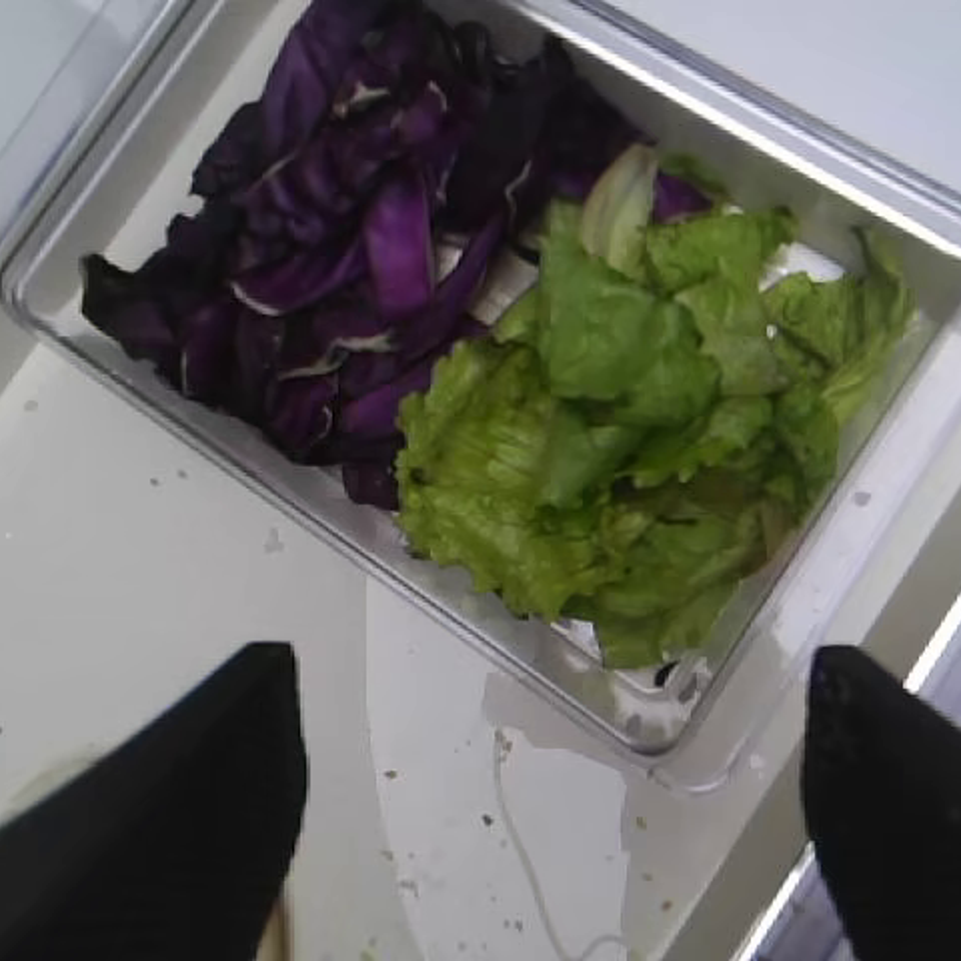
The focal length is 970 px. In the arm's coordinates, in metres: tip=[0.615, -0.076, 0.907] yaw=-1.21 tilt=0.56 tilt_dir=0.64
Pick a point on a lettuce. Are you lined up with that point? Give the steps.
Lettuce: at (631, 439)
Where the gripper would land: (634, 662)
Error right in the picture ≈ 0.001 m
Error up in the picture ≈ 0.052 m
Picture right, in the arm's axes = (cos(yaw), sin(yaw)) = (cos(-1.21), sin(-1.21)) = (0.353, -0.936)
Picture up, in the arm's axes = (-sin(yaw), cos(yaw)) = (0.936, 0.353)
Move = error right × picture right + error up × picture up = 0.001 × (0.353, -0.936) + 0.052 × (0.936, 0.353) = (0.049, 0.017) m
New position = tip + move = (0.615, -0.076) + (0.049, 0.017) = (0.664, -0.059) m
Distance to move = √(0.049² + 0.017²) = 0.052 m
Lined up (within 0.02 m)? 0.052 ≥ 0.02, so no
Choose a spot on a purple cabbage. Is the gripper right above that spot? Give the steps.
Purple cabbage: at (341, 241)
Where the gripper would land: (634, 662)
Error right in the picture ≈ -0.077 m
Error up in the picture ≈ 0.108 m
Picture right, in the arm's axes = (cos(yaw), sin(yaw)) = (cos(-1.21), sin(-1.21)) = (0.353, -0.936)
Picture up, in the arm's axes = (-sin(yaw), cos(yaw)) = (0.936, 0.353)
Move = error right × picture right + error up × picture up = -0.077 × (0.353, -0.936) + 0.108 × (0.936, 0.353) = (0.074, 0.110) m
New position = tip + move = (0.615, -0.076) + (0.074, 0.110) = (0.689, 0.034) m
Distance to move = √(0.074² + 0.110²) = 0.133 m
Lined up (within 0.02 m)? 0.133 ≥ 0.02, so no
